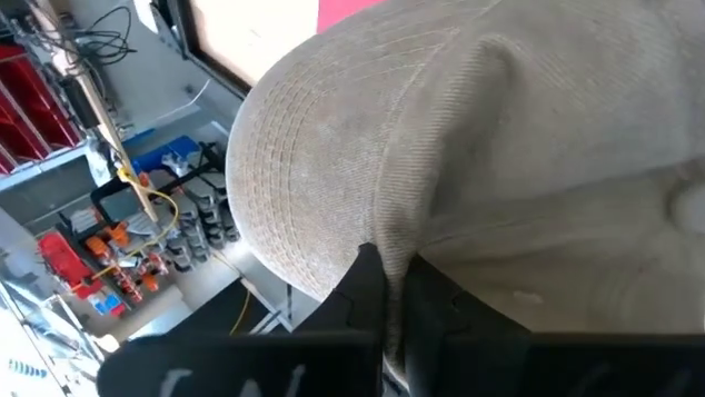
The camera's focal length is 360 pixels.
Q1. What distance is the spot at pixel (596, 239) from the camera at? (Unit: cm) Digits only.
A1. 12

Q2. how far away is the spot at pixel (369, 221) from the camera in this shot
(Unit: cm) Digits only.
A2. 10

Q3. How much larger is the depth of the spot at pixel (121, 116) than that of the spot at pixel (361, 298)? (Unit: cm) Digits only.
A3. 356

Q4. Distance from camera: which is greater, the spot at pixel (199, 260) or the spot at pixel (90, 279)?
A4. spot at pixel (199, 260)

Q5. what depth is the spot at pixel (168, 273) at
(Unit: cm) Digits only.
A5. 323

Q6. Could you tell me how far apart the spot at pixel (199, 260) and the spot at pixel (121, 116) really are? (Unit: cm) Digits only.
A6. 170

